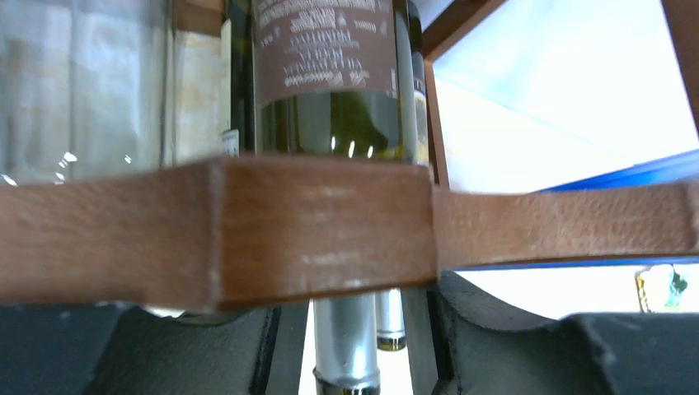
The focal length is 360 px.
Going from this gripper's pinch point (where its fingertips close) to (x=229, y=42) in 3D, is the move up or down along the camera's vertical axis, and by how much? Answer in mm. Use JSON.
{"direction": "up", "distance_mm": 125}

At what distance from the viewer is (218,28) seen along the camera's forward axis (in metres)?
0.303

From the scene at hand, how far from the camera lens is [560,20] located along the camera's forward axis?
345 millimetres

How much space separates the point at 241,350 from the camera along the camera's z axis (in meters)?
0.055

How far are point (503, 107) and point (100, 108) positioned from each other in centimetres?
43.2

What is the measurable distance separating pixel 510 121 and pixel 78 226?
483mm

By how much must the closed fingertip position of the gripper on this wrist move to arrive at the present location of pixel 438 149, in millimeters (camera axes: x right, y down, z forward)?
(82, -67, 200)

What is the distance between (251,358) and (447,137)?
14.85 inches

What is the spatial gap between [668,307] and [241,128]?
61.2 cm

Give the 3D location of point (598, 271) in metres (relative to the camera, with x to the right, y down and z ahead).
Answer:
(0.324, 0.100, 0.471)

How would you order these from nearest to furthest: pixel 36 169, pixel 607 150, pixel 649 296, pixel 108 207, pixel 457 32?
1. pixel 108 207
2. pixel 36 169
3. pixel 457 32
4. pixel 649 296
5. pixel 607 150

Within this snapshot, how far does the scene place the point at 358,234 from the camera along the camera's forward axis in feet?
0.213

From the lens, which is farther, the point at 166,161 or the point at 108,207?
the point at 166,161

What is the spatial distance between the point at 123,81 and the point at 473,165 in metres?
0.349

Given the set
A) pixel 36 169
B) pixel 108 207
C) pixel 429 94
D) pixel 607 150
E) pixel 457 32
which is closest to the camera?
pixel 108 207

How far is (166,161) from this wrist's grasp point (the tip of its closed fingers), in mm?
192

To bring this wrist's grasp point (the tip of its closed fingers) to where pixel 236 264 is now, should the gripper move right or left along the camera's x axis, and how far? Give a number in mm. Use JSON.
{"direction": "left", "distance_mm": 19}

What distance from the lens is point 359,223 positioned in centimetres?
6.5

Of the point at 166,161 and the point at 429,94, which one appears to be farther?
the point at 429,94

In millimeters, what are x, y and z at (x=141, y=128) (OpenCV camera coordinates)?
(-160, -51, 264)

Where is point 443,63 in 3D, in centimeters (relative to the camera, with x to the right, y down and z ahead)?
(10.2, -15.5, 41.0)

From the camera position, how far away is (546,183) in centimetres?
46.7

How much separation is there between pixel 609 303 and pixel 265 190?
0.559 meters

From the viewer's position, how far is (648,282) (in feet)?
1.634

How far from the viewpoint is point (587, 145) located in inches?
20.80

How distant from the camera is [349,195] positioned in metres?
0.065

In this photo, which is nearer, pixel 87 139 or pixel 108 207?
pixel 108 207
